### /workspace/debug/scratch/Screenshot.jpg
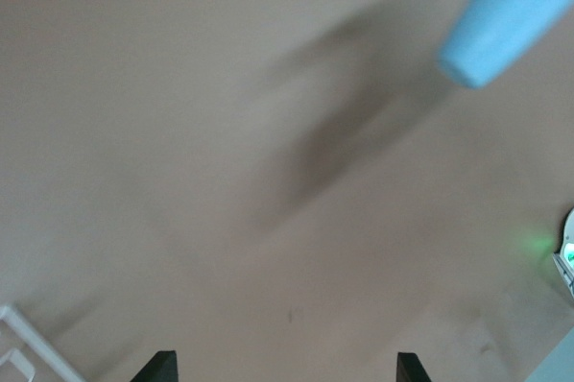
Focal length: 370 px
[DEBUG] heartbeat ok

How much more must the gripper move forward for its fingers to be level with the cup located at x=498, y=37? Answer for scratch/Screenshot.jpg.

218 millimeters ahead.

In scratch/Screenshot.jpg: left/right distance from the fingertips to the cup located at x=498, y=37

For the cup located at x=498, y=37: 194 millimeters to the right.

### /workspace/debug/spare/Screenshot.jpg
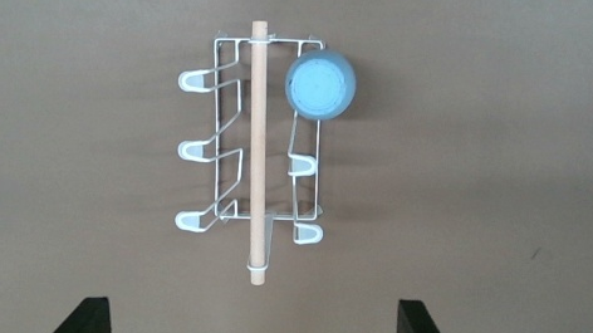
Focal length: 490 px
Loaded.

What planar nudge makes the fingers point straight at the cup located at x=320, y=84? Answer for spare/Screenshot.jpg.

Slide 44 millimeters to the right and 92 millimeters up.

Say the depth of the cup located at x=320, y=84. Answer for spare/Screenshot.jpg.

The camera is 448 millimeters from the cup located at x=320, y=84.

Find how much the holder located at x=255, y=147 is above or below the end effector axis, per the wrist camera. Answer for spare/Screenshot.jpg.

Moving 34 millimeters up aligns it.

